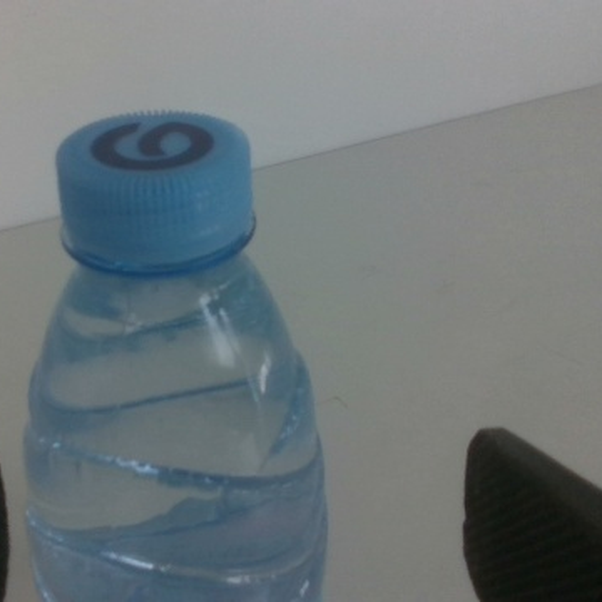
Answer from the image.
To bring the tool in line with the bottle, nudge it left.
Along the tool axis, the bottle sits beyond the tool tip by 12.2 cm.
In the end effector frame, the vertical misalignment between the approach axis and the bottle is 9.1 cm down.
